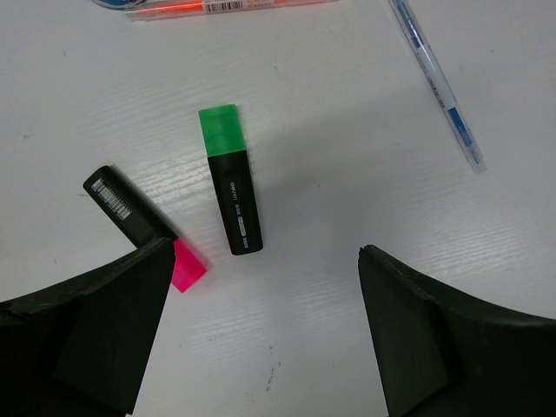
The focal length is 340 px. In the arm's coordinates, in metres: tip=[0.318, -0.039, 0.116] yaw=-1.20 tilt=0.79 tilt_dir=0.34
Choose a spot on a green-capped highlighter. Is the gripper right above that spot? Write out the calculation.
Green-capped highlighter: at (228, 161)
Spot straight below the gripper: (266, 220)
Offset right in the image ≈ -0.025 m
Offset up in the image ≈ 0.042 m
Image right, in the arm's axes = (cos(yaw), sin(yaw)) = (cos(-1.20), sin(-1.20)) = (0.362, -0.932)
Image up, in the arm's axes = (-sin(yaw), cos(yaw)) = (0.932, 0.362)
Move = offset right × image right + offset up × image up = -0.025 × (0.362, -0.932) + 0.042 × (0.932, 0.362) = (0.030, 0.039) m
Goal = tip + move = (0.318, -0.039) + (0.030, 0.039) = (0.348, 0.000) m
Distance to move = √(0.030² + 0.039²) = 0.049 m
Lined up (within 0.02 m)? 0.049 ≥ 0.02, so no
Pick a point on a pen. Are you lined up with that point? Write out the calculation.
Pen: at (404, 13)
Spot straight below the gripper: (266, 220)
Offset right in the image ≈ 0.095 m
Offset up in the image ≈ 0.145 m
Image right, in the arm's axes = (cos(yaw), sin(yaw)) = (cos(-1.20), sin(-1.20)) = (0.362, -0.932)
Image up, in the arm's axes = (-sin(yaw), cos(yaw)) = (0.932, 0.362)
Move = offset right × image right + offset up × image up = 0.095 × (0.362, -0.932) + 0.145 × (0.932, 0.362) = (0.170, -0.036) m
Goal = tip + move = (0.318, -0.039) + (0.170, -0.036) = (0.488, -0.075) m
Distance to move = √(0.170² + (-0.036)²) = 0.174 m
Lined up (within 0.02 m)? 0.174 ≥ 0.02, so no
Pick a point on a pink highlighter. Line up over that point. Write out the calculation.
Pink highlighter: at (128, 208)
Spot straight below the gripper: (266, 220)
Offset right in the image ≈ -0.096 m
Offset up in the image ≈ 0.009 m
Image right, in the arm's axes = (cos(yaw), sin(yaw)) = (cos(-1.20), sin(-1.20)) = (0.362, -0.932)
Image up, in the arm's axes = (-sin(yaw), cos(yaw)) = (0.932, 0.362)
Move = offset right × image right + offset up × image up = -0.096 × (0.362, -0.932) + 0.009 × (0.932, 0.362) = (-0.026, 0.093) m
Goal = tip + move = (0.318, -0.039) + (-0.026, 0.093) = (0.292, 0.054) m
Distance to move = √((-0.026)² + 0.093²) = 0.097 m
Lined up to begin with (within 0.02 m)? 0.097 ≥ 0.02, so no
